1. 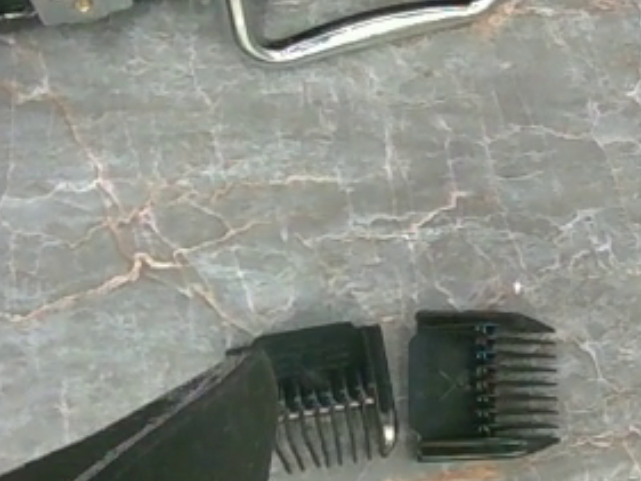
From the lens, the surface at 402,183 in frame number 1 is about 350 millimetres away.
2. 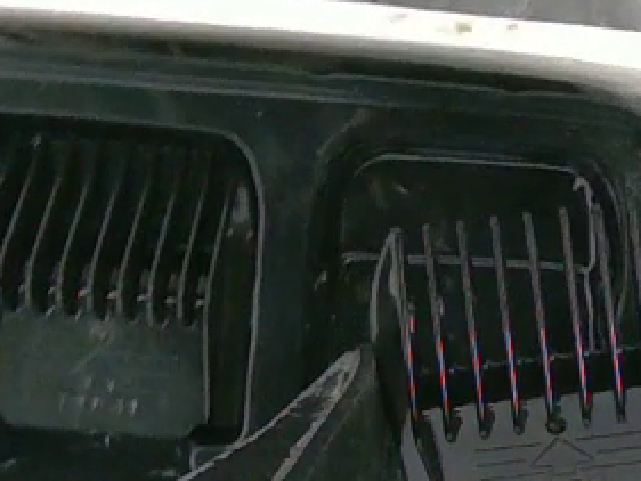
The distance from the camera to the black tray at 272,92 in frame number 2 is 165 millimetres.
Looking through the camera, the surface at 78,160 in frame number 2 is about 175 millimetres away.
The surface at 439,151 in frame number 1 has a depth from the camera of 354 millimetres.
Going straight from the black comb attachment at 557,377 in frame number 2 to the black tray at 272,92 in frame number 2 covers 65 millimetres.
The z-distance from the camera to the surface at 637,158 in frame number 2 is 160 millimetres.
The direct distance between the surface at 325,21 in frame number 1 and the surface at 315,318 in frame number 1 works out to 107 millimetres.
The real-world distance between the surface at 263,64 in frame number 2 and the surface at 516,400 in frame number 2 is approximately 68 millimetres.
